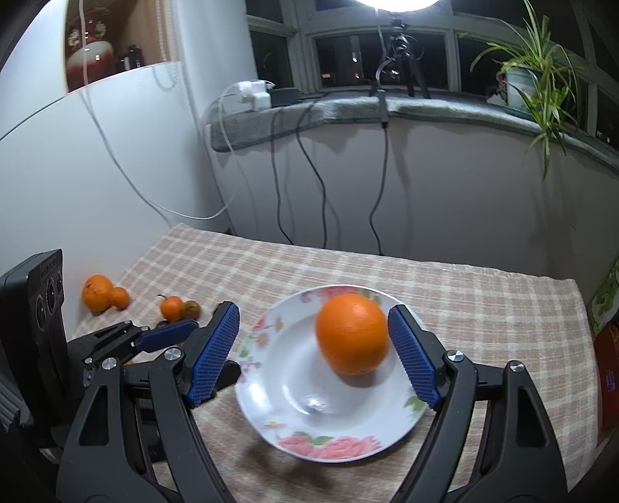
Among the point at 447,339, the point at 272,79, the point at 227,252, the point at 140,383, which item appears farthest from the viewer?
the point at 272,79

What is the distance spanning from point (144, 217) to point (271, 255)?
32.2 centimetres

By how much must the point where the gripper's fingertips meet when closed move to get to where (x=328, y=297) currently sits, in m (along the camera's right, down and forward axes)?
(0.016, 0.020, 0.121)

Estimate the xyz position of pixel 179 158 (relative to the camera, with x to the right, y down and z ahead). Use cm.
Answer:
(-32.3, -20.9, 48.6)

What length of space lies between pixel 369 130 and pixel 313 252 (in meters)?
0.242

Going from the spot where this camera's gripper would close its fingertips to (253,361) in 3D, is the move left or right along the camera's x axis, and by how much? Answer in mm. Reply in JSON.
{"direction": "left", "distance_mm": 57}

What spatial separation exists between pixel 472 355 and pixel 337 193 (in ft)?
1.314

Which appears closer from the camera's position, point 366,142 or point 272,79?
point 366,142

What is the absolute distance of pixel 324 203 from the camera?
1.731 feet

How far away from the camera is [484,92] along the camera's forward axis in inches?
26.84

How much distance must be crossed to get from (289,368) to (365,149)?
15.02 inches

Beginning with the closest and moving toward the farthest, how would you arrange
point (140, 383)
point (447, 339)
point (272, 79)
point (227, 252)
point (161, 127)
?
point (140, 383) → point (447, 339) → point (227, 252) → point (161, 127) → point (272, 79)

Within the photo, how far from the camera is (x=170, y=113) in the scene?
42.4 centimetres

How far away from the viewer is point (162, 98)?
0.389m

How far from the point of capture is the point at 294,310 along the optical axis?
0.244 m

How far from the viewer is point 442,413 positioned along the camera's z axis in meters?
0.047

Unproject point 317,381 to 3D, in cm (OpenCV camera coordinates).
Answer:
(0.5, 12.9, 19.8)

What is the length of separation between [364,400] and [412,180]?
1.251 ft

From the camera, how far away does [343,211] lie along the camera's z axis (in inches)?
20.43

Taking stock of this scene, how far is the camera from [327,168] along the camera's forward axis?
0.468 metres

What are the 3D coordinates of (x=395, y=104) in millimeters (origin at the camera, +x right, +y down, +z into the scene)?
(140, -234, 329)

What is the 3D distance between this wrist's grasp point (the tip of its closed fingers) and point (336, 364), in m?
0.079

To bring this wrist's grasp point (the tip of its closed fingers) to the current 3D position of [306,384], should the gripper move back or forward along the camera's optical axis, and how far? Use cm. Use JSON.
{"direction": "forward", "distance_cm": 6.7}

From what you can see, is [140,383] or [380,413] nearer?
[140,383]

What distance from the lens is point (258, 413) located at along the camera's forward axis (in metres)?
0.156

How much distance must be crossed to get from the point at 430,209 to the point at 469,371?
16.94 inches
